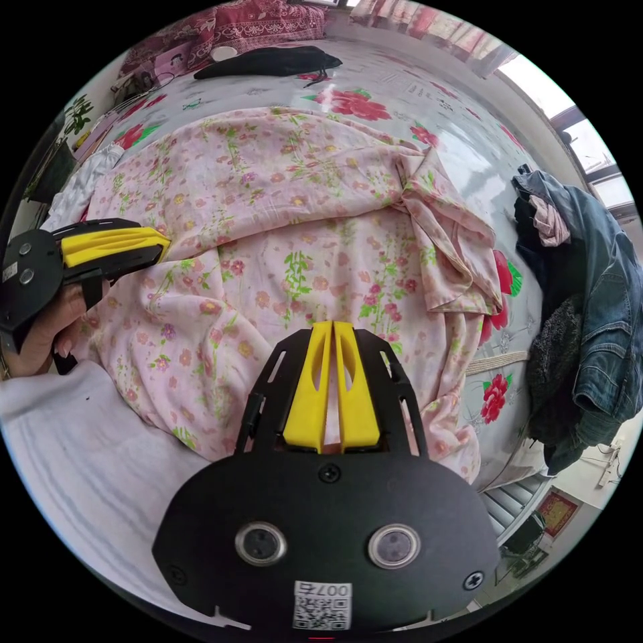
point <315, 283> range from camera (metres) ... 0.173
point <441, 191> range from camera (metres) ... 0.167
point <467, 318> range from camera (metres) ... 0.187
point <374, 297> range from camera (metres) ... 0.179
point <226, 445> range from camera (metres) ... 0.126
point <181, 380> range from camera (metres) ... 0.129
